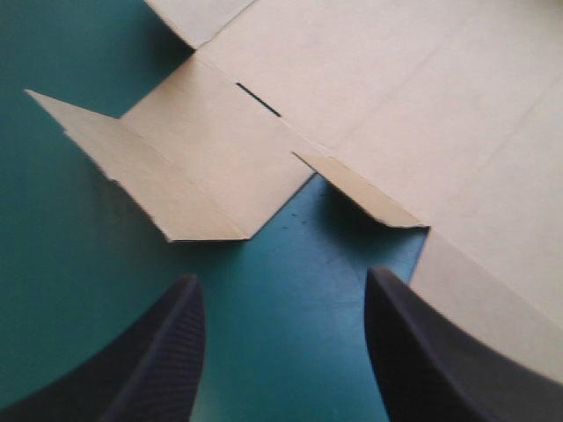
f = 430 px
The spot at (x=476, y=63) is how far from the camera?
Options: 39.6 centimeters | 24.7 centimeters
39.6 centimeters
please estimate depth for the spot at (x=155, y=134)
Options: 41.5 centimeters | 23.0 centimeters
41.5 centimeters
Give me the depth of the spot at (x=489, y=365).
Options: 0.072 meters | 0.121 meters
0.072 meters
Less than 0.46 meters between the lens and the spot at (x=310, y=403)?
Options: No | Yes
Yes
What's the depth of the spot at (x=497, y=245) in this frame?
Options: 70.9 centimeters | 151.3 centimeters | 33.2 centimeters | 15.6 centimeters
33.2 centimeters
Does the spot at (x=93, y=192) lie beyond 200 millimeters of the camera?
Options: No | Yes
Yes
